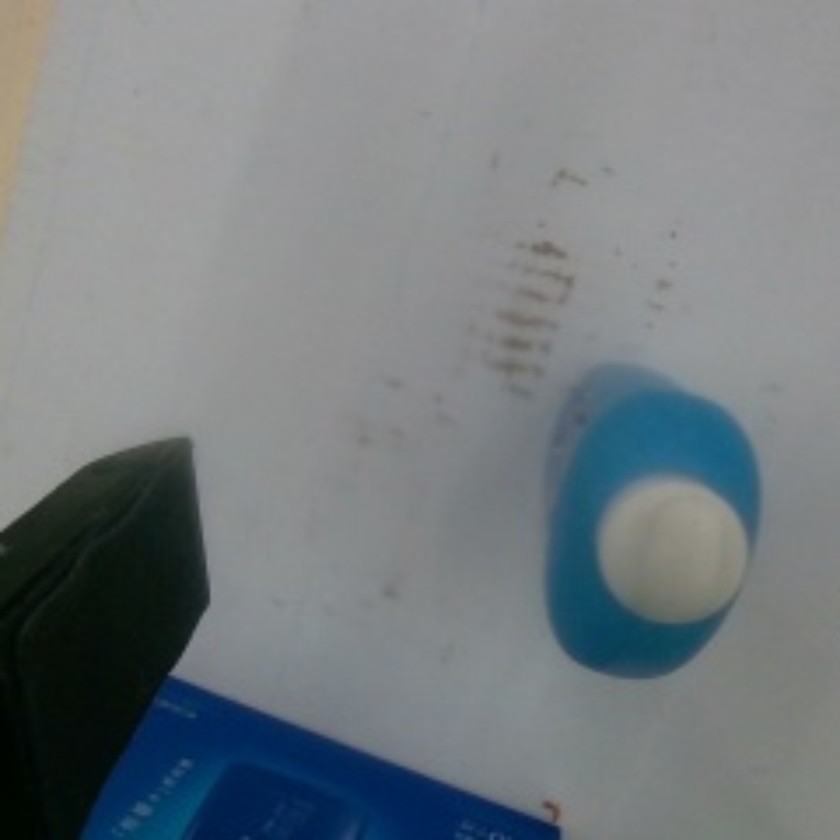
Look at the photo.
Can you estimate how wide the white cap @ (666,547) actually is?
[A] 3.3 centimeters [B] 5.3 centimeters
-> [A] 3.3 centimeters
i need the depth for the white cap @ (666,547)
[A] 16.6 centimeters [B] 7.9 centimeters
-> [A] 16.6 centimeters
